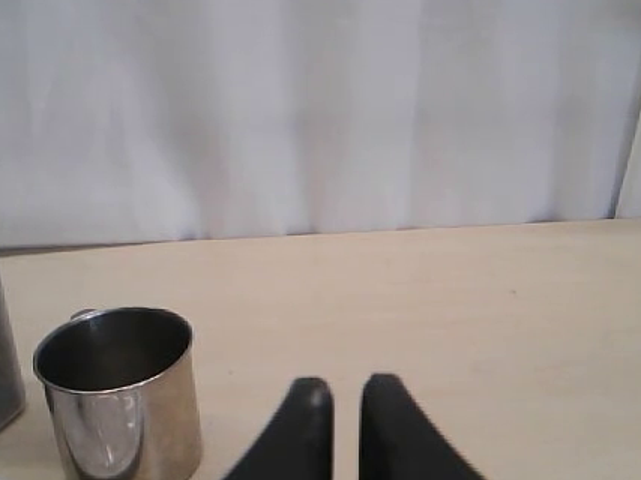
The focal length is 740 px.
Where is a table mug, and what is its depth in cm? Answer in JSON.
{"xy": [114, 369], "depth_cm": 44.2}
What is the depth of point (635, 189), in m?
0.74
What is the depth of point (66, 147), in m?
0.68
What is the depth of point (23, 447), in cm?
45.4
